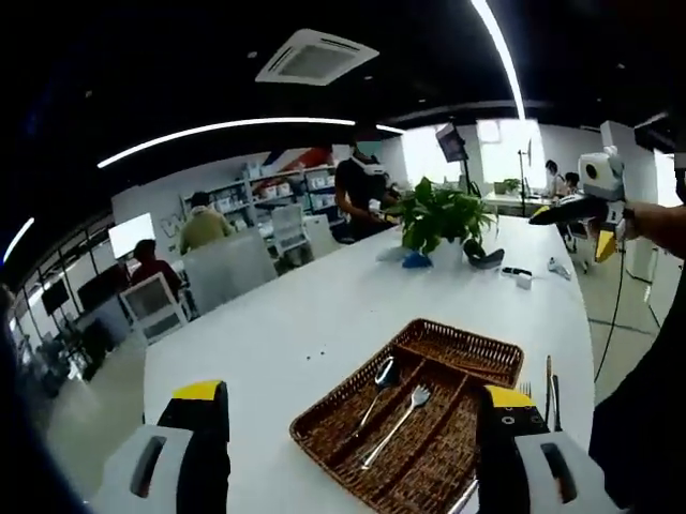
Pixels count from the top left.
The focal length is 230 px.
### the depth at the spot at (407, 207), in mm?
That's 737 mm.

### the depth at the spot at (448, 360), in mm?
That's 408 mm.

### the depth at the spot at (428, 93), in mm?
That's 3215 mm.

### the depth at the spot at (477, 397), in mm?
That's 309 mm.

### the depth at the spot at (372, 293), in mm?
That's 734 mm.

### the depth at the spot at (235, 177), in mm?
That's 4371 mm.

